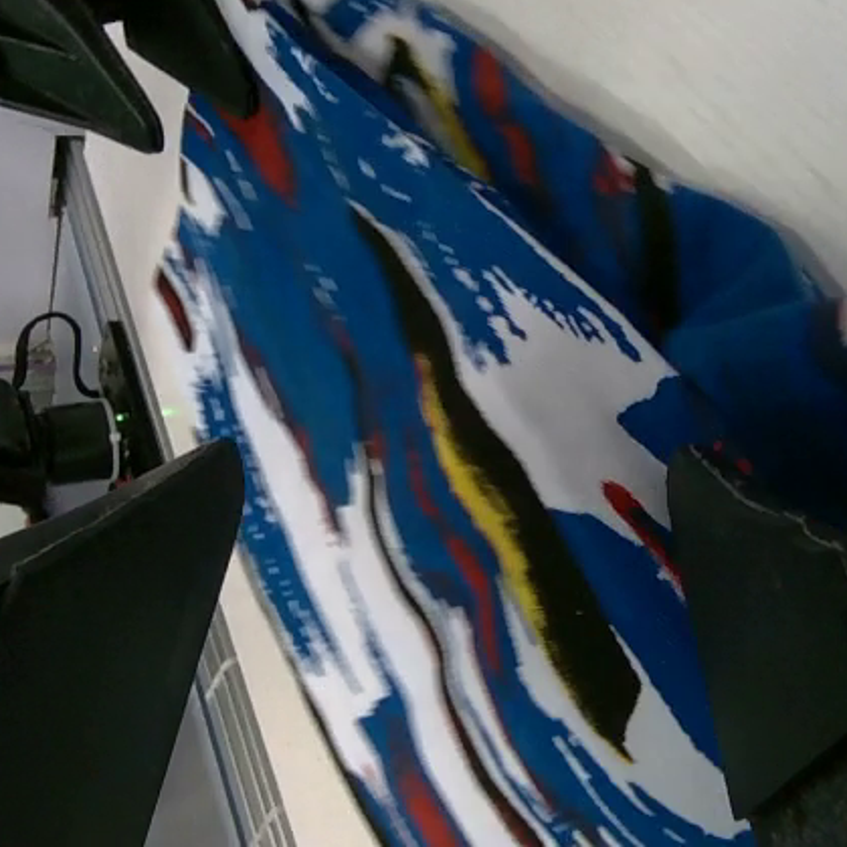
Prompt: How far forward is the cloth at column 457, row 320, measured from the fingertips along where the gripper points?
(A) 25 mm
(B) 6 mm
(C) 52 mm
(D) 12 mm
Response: (C)

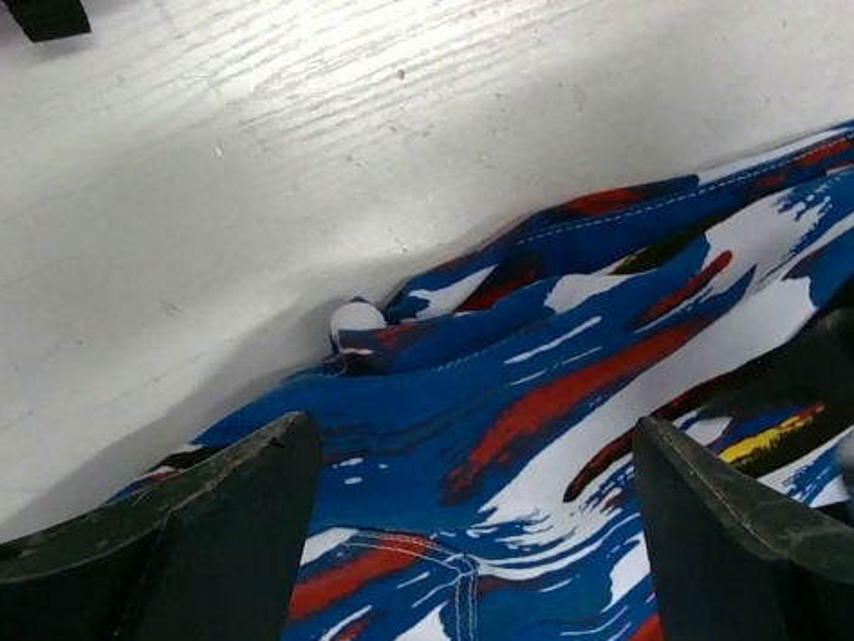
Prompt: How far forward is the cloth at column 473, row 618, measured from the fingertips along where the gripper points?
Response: 22 mm

